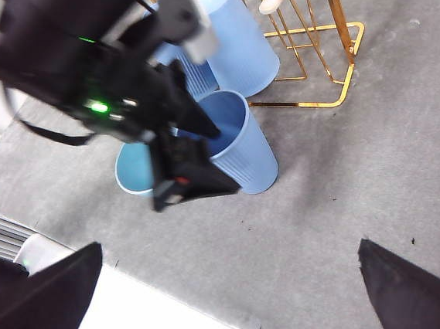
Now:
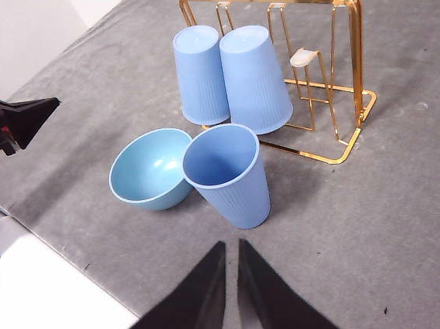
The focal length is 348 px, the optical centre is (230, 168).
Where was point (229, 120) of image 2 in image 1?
[220, 90]
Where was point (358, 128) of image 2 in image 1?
[351, 64]
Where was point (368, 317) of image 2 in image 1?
[396, 250]
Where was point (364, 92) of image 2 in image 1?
[349, 24]
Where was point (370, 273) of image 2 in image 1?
[390, 207]
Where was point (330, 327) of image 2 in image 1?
on the gripper
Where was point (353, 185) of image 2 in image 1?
[357, 123]
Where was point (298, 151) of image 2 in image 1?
[294, 103]
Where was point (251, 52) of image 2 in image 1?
[219, 11]
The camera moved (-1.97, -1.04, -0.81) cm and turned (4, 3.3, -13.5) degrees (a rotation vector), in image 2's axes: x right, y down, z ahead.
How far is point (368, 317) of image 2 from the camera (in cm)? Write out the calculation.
In image 1: (396, 250)
Lens distortion: small
Corrected for the turn = (396, 250) rotated by (-4, -3.3, 13.5) degrees = (349, 308)
Shift in x = 349 - 368 = -19 px
Pixels from centre = 349 - 230 = 119 px
Depth = (focal length * move right - pixels from centre * move ahead) / shift = (348 * (-1.97) - 119 * (-0.81)) / (-19) = (-685.56 - (-96.39)) / (-19) = -589.17 / (-19) = 31.0 cm
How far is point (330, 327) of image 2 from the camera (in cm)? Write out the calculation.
In image 1: it moves with the camera, so can't triangulate
Depth by eye ~ 7.2 cm
